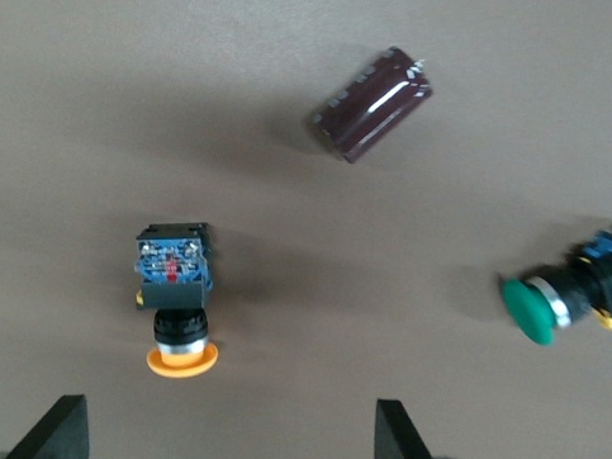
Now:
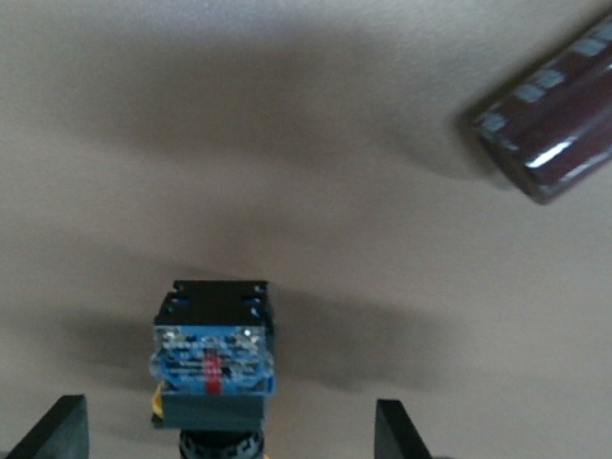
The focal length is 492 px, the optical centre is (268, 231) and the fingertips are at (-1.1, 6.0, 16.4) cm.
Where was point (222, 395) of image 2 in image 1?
[177, 283]
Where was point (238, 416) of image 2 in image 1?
[188, 298]
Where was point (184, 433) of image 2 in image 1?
[156, 315]
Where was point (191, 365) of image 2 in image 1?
[158, 265]
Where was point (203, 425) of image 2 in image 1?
[167, 305]
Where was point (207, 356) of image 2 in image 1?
[167, 259]
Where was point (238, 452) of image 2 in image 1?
[189, 324]
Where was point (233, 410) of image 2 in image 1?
[184, 294]
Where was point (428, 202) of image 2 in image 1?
[295, 168]
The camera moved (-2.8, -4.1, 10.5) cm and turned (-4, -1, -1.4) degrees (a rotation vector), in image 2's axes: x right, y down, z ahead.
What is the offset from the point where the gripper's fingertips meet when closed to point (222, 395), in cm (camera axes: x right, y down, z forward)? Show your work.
Match in image 1: (177, 283)
Lens distortion: small
Without the rotation = (177, 283) rotated by (4, 1, 1.4) degrees = (185, 246)
Disparity in y = 246 - 395 = -149 px
Pixels from centre = 246 - 231 = 15 px
Depth = (focal length * move down - pixels from centre * move ahead) / disparity = (492 * (-4.1) - 15 * 10.5) / (-149) = (-2017.2 - 157.5) / (-149) = -2174.7 / (-149) = 14.6 cm
Right of the camera = (x - centre x) * depth / focal length = (222 - 268) * 14.6 / 492 = -1.4 cm
Down from the camera = (y - centre y) * depth / focal length = (395 - 231) * 14.6 / 492 = 4.9 cm
From the fingertips = (right, down, depth) - fingertips = (-1.4, 4.9, 14.6) - (-1.1, 6.0, 16.4) = (-0.3, -1.1, -1.8) cm
Between the fingers? maybe
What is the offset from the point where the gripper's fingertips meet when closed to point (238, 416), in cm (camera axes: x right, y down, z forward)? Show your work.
Match in image 1: (188, 298)
Lens distortion: small
Without the rotation = (188, 298) rotated by (4, 1, 1.4) degrees = (196, 261)
Disparity in y = 261 - 416 = -155 px
Pixels from centre = 261 - 231 = 30 px
Depth = (focal length * move down - pixels from centre * move ahead) / disparity = (492 * (-4.1) - 30 * 10.5) / (-155) = (-2017.2 - 315) / (-155) = -2332.2 / (-155) = 15.0 cm
Right of the camera = (x - centre x) * depth / focal length = (238 - 268) * 15.0 / 492 = -0.9 cm
Down from the camera = (y - centre y) * depth / focal length = (416 - 231) * 15.0 / 492 = 5.6 cm
From the fingertips = (right, down, depth) - fingertips = (-0.9, 5.6, 15.0) - (-1.1, 6.0, 16.4) = (0.2, -0.4, -1.4) cm
Between the fingers? yes
